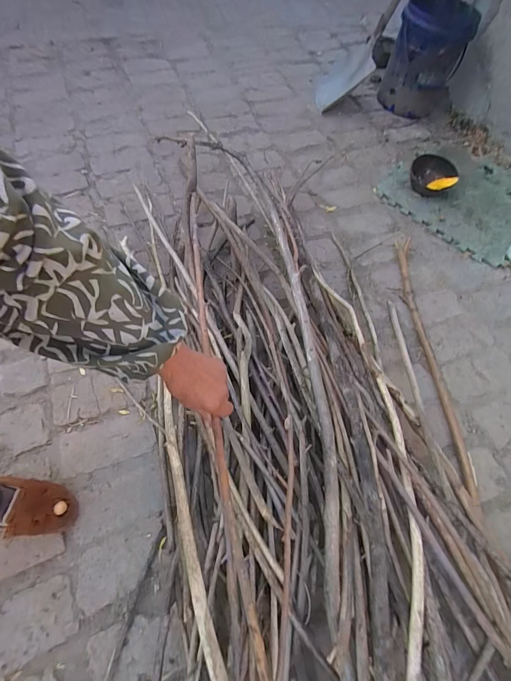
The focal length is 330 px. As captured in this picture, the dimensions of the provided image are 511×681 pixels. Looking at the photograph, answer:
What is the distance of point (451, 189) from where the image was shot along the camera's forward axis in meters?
1.31

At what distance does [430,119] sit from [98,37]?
5.684ft

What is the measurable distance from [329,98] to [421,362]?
1.35 m

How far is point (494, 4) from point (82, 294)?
2063 millimetres

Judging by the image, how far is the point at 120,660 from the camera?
2.077 ft

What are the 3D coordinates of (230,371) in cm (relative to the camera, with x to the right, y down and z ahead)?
(-6.1, 7.7, 81.8)

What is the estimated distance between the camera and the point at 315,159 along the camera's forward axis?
53.95 inches

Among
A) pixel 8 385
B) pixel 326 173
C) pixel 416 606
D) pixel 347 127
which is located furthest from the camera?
pixel 347 127

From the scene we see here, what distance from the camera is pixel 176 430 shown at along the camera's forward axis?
761 millimetres

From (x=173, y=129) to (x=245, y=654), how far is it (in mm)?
1738

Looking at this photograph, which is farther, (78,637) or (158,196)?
(158,196)

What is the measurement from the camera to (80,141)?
1377 mm

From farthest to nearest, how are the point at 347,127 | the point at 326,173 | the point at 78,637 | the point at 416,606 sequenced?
the point at 347,127 → the point at 326,173 → the point at 78,637 → the point at 416,606

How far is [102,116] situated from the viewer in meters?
1.47

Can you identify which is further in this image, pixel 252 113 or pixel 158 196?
pixel 252 113

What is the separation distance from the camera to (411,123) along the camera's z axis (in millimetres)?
1547

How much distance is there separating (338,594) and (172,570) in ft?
1.09

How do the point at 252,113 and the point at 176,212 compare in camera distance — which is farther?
the point at 252,113

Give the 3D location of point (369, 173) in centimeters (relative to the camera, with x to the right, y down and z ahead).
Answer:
(47.4, -69.5, 137.0)

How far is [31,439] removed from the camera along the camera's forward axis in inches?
31.95

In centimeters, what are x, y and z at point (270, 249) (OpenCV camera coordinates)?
(5.2, -32.1, 115.4)

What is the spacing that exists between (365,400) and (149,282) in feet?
1.79

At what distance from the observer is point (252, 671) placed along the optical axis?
533 mm
